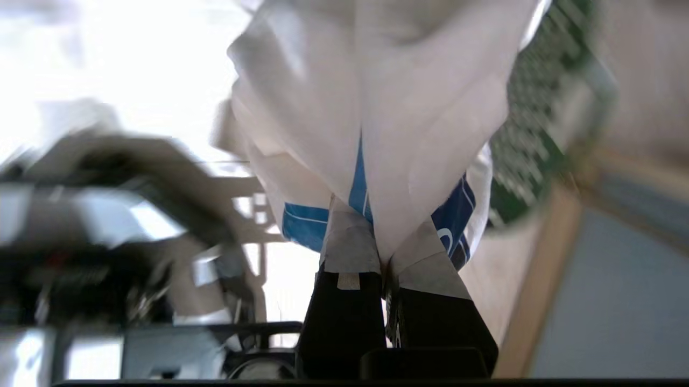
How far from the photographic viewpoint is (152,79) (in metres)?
0.71

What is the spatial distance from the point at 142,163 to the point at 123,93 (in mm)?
147

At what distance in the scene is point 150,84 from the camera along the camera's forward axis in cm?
70.9

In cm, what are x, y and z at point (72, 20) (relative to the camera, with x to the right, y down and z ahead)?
(-51.7, -33.5, 66.4)

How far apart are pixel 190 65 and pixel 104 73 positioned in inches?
6.78

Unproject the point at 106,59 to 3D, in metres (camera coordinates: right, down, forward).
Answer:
(-0.470, -0.269, 0.689)

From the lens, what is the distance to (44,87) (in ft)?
2.29

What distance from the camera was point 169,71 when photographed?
0.70 metres

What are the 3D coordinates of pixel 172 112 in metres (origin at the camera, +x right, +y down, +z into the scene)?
(-0.358, -0.172, 0.730)

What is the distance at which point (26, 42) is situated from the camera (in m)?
0.67

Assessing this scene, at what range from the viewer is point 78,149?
28.98 inches

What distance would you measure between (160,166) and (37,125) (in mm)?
250

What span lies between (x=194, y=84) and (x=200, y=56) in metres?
0.06

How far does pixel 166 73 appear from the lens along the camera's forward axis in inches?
27.76

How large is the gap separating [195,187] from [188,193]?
0.02 m

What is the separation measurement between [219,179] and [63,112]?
33.7 cm

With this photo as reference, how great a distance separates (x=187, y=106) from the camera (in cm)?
72.8

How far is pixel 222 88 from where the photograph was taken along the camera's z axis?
0.72 m
